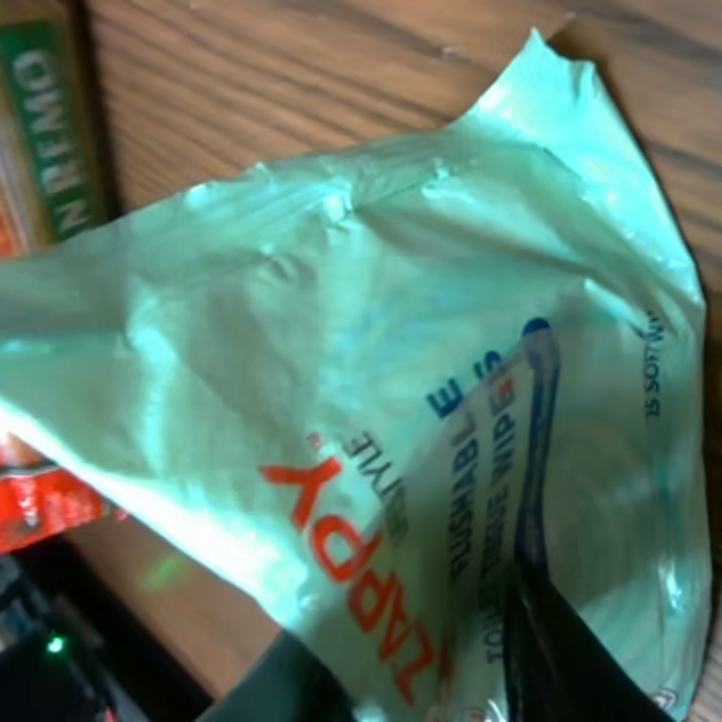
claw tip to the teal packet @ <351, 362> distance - 4.2 cm
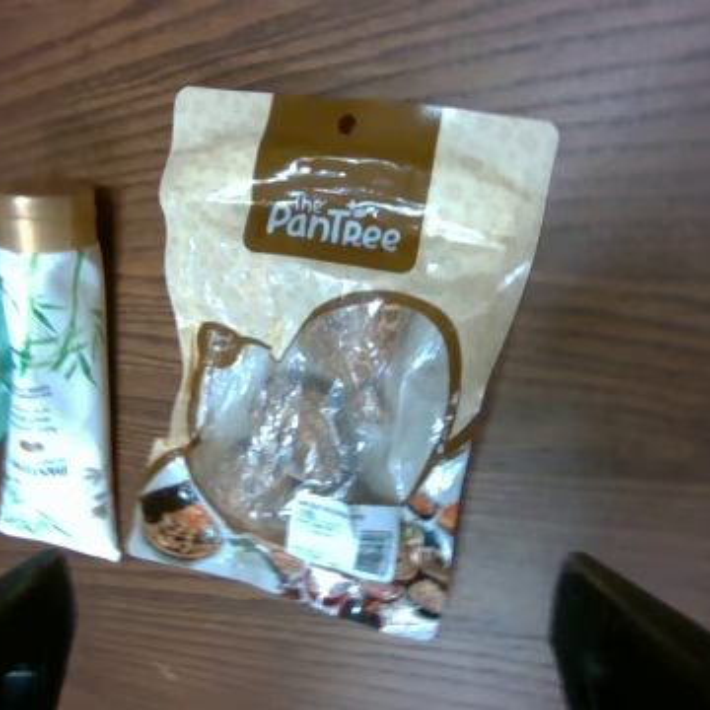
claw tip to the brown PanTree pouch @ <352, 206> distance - 18.3 cm
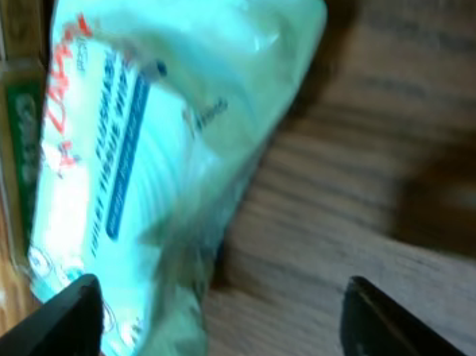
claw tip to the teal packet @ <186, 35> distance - 6.0 cm
